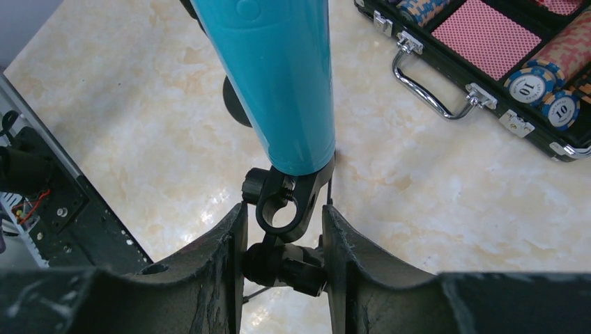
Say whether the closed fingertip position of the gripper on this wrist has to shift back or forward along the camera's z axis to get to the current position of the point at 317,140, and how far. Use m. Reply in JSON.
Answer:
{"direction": "back", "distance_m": 0.022}

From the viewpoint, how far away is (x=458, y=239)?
30.7 cm

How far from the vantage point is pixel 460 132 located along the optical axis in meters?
0.33

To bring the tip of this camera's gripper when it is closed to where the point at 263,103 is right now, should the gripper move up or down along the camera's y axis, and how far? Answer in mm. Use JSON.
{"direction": "up", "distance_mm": 43}

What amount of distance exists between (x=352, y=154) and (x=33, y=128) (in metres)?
0.52

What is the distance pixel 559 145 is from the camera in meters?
0.27

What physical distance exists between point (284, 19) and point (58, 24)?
673 mm

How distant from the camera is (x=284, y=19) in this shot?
82 mm

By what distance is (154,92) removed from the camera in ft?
1.48

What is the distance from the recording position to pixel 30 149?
477 mm

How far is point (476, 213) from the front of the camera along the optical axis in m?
0.31

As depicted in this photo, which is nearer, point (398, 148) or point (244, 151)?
point (398, 148)

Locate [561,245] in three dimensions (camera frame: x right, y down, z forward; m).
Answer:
(0.253, 0.073, 0.284)

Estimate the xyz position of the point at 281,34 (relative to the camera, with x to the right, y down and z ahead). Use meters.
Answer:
(-0.004, -0.037, 0.083)

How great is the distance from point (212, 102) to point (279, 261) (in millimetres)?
344

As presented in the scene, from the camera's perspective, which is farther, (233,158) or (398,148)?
(233,158)

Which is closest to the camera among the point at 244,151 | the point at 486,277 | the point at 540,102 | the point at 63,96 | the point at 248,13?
the point at 486,277

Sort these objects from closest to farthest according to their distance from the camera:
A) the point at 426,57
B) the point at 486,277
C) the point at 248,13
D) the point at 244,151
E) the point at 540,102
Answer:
the point at 486,277
the point at 248,13
the point at 540,102
the point at 426,57
the point at 244,151

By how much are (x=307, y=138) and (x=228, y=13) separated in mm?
59

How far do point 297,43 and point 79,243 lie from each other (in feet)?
1.55

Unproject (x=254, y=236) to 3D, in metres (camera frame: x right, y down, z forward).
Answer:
(-0.050, 0.082, 0.363)

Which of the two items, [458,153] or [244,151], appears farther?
[244,151]

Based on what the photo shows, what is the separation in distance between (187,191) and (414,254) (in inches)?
11.31

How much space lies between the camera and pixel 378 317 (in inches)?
2.11

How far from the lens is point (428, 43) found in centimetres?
32.1

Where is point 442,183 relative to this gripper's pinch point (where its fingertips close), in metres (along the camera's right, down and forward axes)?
(0.162, -0.005, 0.174)

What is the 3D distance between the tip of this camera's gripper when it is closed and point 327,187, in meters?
0.20
